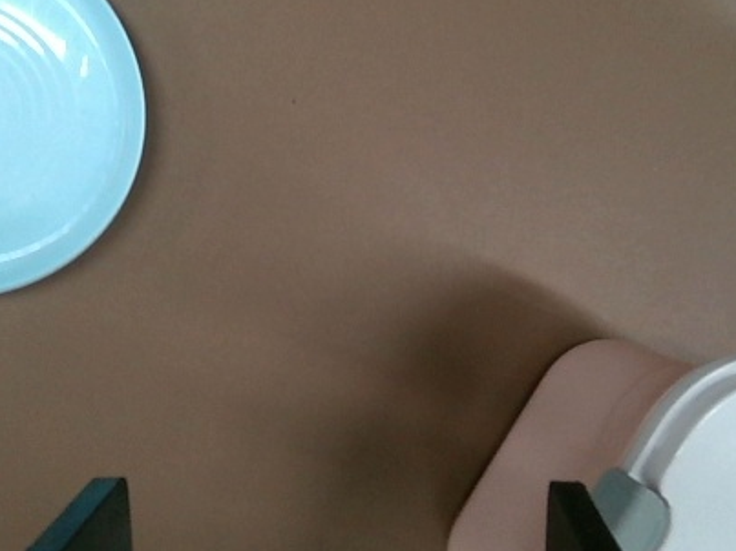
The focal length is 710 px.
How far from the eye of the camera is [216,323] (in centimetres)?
40.6

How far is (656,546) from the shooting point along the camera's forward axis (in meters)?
0.314

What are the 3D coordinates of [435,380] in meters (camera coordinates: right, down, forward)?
(0.043, 0.065, 0.446)

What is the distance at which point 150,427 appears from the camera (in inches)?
16.02

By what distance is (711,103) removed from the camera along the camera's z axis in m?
0.461

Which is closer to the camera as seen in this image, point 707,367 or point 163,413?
point 707,367

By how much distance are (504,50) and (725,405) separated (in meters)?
0.235

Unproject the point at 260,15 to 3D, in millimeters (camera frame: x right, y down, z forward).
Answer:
(-59, -143, 383)

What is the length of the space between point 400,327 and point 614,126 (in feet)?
0.616

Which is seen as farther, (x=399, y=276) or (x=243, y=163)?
(x=399, y=276)

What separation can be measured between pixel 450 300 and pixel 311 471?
135 millimetres

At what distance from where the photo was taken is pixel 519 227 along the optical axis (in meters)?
0.443

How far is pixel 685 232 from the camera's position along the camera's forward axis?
0.473 metres

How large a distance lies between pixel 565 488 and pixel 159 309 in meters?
0.298

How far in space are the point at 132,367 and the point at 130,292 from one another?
4.3cm

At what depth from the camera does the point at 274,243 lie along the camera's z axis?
1.335 feet

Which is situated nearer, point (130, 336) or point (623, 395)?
point (623, 395)

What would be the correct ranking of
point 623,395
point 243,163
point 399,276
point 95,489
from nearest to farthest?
point 95,489
point 623,395
point 243,163
point 399,276

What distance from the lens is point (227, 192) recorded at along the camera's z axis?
0.395 metres

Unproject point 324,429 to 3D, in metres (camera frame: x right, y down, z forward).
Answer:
(-0.026, 0.093, 0.433)

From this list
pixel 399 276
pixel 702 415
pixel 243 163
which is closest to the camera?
pixel 702 415

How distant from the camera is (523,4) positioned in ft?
1.374

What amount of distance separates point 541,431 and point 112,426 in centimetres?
24.5
